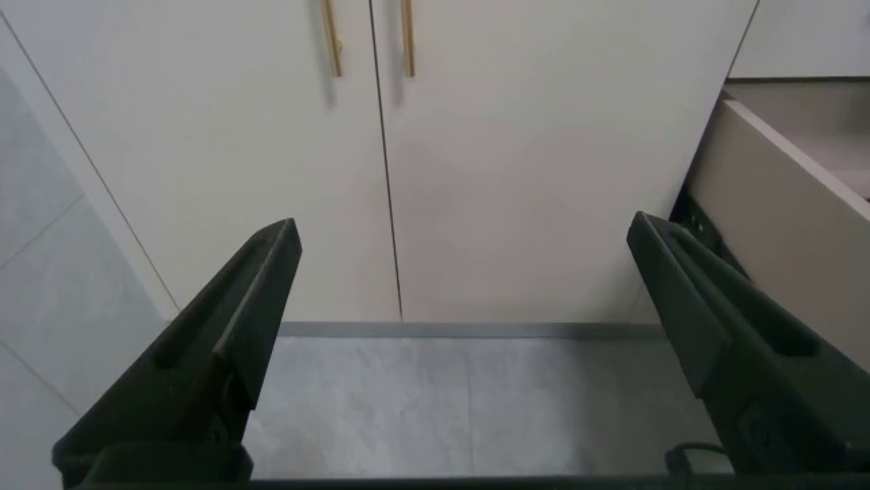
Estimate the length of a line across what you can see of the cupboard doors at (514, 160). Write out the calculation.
True size ≈ 40.3 cm
Edges: (388, 160), (689, 160)
Size in the image = 689 - 388 = 301 px
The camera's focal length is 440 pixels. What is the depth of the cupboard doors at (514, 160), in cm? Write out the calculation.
Distance from the camera = focal length · true size / size in the image = 440 · 40.3 / 301 = 58.9 cm
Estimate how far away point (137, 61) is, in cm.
50.0
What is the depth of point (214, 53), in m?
0.49
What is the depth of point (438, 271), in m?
0.73
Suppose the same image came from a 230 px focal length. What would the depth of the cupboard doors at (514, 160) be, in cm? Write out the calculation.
Distance from the camera = focal length · true size / size in the image = 230 · 40.3 / 301 = 30.8 cm
